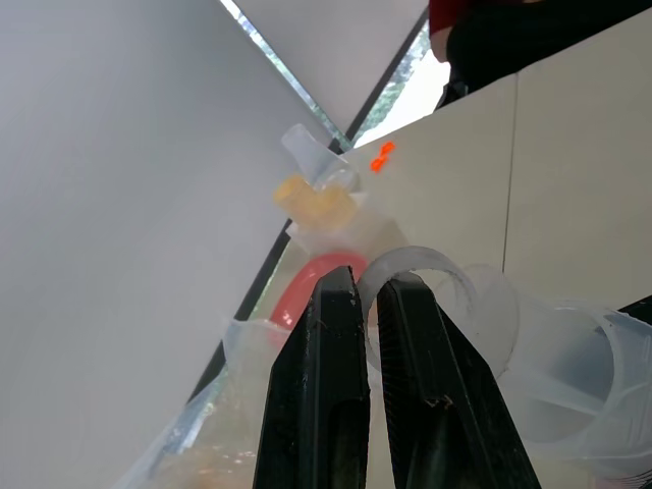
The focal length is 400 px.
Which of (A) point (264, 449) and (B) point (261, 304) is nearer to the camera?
(A) point (264, 449)

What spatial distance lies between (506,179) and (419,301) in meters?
0.428

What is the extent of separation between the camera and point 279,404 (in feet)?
0.203

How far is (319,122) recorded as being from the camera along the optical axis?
3.175ft

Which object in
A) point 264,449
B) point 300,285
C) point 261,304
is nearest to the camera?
point 264,449

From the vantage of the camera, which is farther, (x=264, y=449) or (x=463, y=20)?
(x=463, y=20)

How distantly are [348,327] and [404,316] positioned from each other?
0.011m

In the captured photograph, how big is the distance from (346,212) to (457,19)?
2.339 feet

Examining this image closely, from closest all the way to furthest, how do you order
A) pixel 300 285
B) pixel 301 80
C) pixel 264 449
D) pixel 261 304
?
pixel 264 449 → pixel 300 285 → pixel 261 304 → pixel 301 80

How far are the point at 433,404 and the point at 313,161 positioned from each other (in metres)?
0.616

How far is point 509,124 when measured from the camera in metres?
0.518

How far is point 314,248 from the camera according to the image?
565 mm

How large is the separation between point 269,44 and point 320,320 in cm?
96.4

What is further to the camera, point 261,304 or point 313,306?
point 261,304

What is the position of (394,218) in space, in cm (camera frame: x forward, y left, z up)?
(54.6, -9.2, 3.7)

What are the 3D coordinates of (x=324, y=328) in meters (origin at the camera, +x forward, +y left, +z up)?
(0.069, 0.000, -0.014)

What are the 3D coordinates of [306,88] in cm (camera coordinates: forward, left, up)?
(95.9, 4.8, 37.8)

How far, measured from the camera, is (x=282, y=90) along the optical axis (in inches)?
35.96

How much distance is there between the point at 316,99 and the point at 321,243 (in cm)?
56.1

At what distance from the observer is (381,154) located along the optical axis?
0.689 meters

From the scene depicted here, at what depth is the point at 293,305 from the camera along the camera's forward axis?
1.707ft

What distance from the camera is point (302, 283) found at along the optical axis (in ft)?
1.745

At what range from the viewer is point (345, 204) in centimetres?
51.0
